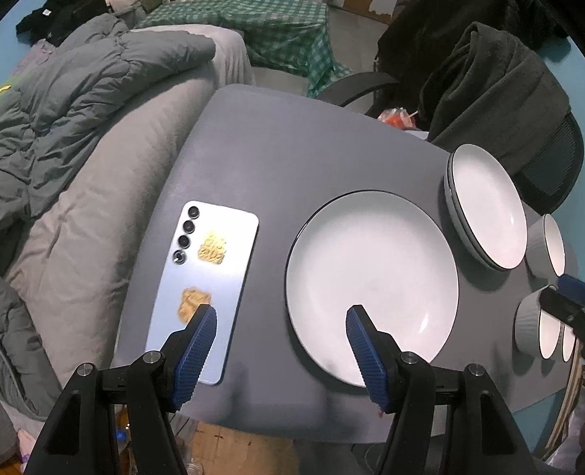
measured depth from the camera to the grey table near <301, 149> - 24.7 cm
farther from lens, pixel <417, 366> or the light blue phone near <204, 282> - the light blue phone near <204, 282>
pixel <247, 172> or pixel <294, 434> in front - pixel <294, 434>
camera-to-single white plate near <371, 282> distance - 21.2 cm
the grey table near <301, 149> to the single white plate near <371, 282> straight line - 15.0 cm
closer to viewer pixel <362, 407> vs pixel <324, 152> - pixel <362, 407>
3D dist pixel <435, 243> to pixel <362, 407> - 17.0 cm
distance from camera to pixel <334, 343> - 18.7 cm
